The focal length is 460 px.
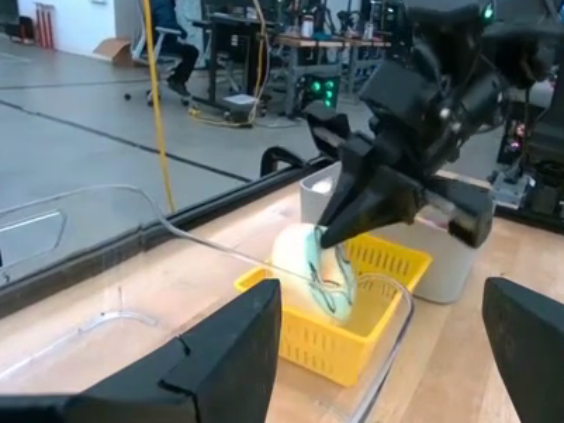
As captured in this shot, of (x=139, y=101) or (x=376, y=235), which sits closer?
(x=376, y=235)

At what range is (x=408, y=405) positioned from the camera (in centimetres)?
31.6

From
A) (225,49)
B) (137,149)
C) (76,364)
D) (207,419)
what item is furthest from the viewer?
(225,49)

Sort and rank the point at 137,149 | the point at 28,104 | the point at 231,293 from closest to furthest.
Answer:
the point at 231,293 < the point at 137,149 < the point at 28,104

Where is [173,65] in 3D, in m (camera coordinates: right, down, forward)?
(-1.139, -1.565, 5.054)

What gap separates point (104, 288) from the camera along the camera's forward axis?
1.395 ft

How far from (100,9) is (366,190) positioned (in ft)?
21.511

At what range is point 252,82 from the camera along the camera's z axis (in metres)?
4.915

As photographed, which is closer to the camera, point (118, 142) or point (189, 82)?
point (118, 142)

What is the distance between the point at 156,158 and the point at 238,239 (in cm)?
293.8

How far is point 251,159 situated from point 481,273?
309.2 cm

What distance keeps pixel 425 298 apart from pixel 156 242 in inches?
11.23

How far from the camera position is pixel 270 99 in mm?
5068

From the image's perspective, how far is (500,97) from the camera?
0.352 m

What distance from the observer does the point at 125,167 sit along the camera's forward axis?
308.6cm

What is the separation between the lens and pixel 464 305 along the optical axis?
0.438 meters

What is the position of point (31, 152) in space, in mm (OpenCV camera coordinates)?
(-1635, -389, 3217)

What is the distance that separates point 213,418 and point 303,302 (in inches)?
10.28

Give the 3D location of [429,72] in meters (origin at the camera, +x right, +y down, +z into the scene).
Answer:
(0.108, -0.101, 0.321)

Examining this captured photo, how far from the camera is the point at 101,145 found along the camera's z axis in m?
3.470

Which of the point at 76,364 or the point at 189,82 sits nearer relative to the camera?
the point at 76,364

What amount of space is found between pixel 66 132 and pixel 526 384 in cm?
401.7

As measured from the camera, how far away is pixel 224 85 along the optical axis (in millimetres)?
5105
